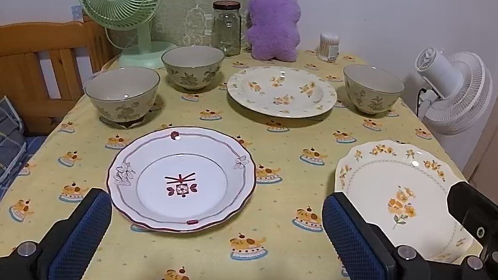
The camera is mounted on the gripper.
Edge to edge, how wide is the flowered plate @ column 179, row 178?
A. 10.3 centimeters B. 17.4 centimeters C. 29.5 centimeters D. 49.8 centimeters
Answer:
B
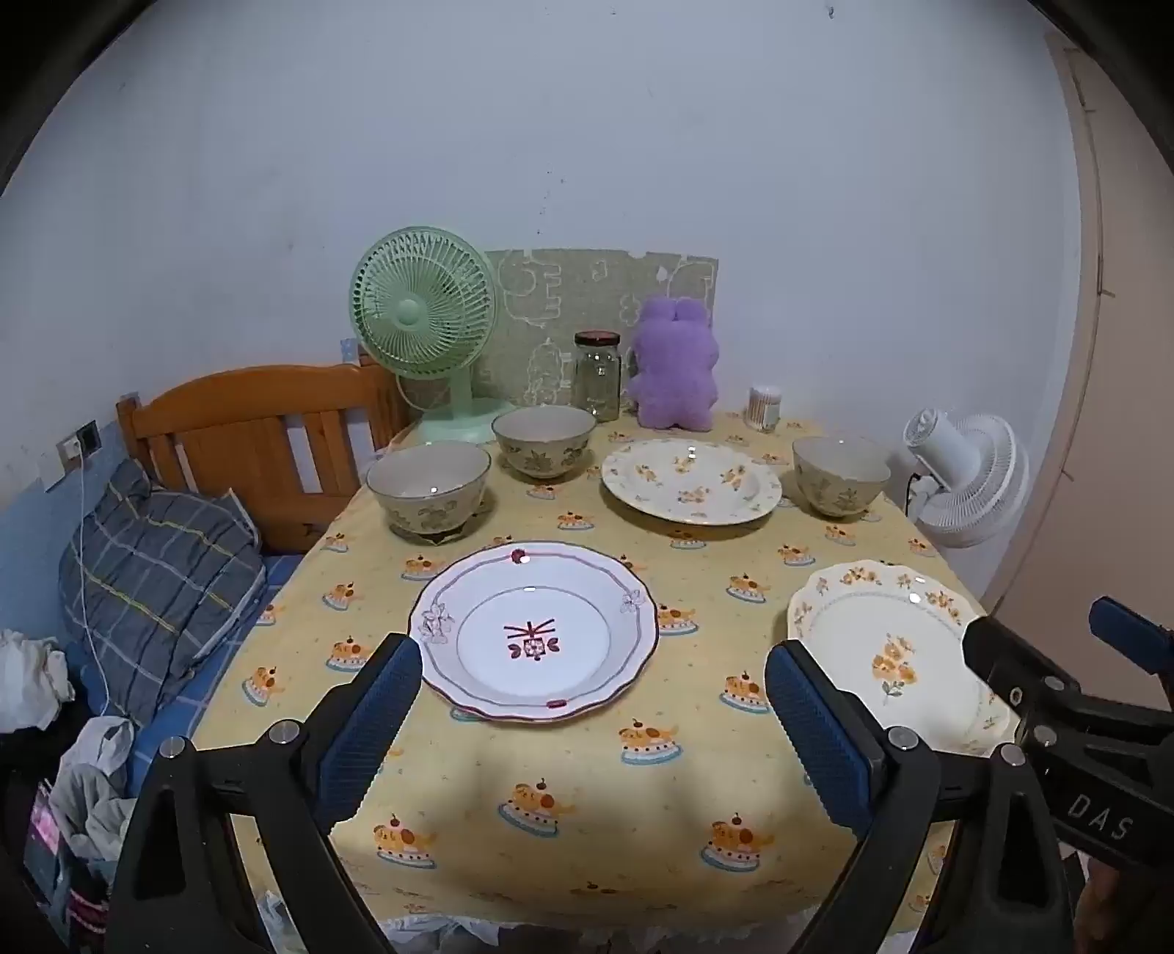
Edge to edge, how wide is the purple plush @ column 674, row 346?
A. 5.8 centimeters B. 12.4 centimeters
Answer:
B
